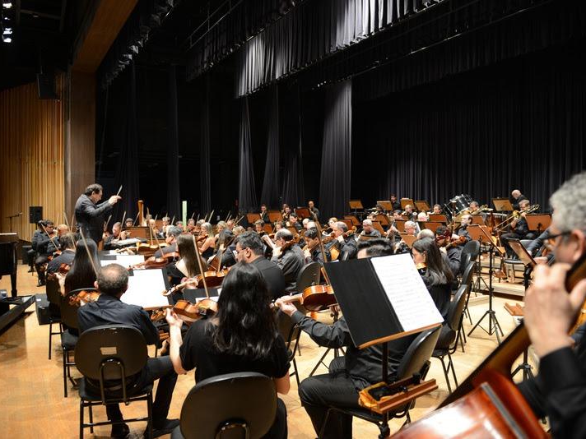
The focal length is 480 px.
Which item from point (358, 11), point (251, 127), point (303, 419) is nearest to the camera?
point (303, 419)

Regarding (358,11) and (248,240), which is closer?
(248,240)

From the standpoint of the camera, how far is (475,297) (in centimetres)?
822

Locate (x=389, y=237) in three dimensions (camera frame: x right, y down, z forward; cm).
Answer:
(190, 35, 954)

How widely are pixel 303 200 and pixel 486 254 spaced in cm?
659

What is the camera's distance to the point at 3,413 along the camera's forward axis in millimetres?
3760

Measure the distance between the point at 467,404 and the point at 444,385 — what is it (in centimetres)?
361

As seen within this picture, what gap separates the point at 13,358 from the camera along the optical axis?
201 inches

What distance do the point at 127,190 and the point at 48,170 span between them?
2.16 metres

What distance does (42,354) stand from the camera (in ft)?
17.2

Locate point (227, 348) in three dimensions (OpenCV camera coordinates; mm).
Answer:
(-306, 605, 2253)

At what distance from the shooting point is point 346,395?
268cm

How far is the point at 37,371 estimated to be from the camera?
472 cm

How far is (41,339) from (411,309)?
508 centimetres

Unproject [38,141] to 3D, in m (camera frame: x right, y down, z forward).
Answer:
(-6.80, -2.08, 12.81)

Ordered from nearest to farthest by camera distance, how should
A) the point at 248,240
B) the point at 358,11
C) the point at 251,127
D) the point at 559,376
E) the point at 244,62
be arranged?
the point at 559,376 → the point at 248,240 → the point at 358,11 → the point at 244,62 → the point at 251,127

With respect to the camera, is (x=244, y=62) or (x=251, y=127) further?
(x=251, y=127)

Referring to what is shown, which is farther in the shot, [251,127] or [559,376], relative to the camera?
[251,127]

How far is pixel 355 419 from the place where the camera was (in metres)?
3.67

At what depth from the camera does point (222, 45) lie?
11.6 metres

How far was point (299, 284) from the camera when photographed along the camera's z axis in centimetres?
519

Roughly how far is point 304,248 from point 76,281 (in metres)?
4.33

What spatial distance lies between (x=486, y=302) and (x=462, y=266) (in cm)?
194
